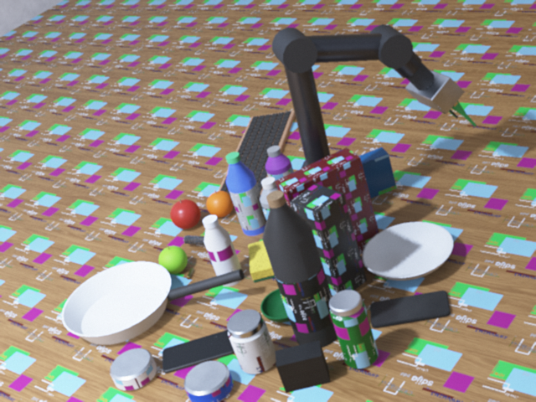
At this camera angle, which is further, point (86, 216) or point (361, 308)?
point (86, 216)

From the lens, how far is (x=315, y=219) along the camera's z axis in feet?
5.339

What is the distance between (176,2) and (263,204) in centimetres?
193.5

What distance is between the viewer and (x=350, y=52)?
1.726m

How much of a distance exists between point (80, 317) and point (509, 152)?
1016mm

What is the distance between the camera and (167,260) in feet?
6.289

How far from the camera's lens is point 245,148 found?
7.630ft

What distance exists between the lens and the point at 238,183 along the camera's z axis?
6.315ft

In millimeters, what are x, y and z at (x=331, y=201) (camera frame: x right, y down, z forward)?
(116, 1, 1628)

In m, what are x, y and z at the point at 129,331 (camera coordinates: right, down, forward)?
(-0.277, 0.260, 1.767)

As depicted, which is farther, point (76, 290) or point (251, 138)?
point (251, 138)

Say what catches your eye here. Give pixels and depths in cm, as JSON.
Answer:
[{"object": "jar", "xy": [353, 329], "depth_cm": 148.9}, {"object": "bowl", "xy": [408, 250], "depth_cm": 178.3}]

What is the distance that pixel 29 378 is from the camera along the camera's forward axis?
1776 mm

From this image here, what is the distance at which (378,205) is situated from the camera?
1.958 metres

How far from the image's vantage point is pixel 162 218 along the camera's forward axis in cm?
217.4

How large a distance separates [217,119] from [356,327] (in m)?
1.207

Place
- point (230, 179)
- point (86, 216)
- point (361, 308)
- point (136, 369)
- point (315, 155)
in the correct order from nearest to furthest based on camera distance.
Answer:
1. point (361, 308)
2. point (136, 369)
3. point (315, 155)
4. point (230, 179)
5. point (86, 216)

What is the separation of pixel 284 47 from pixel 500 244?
568mm
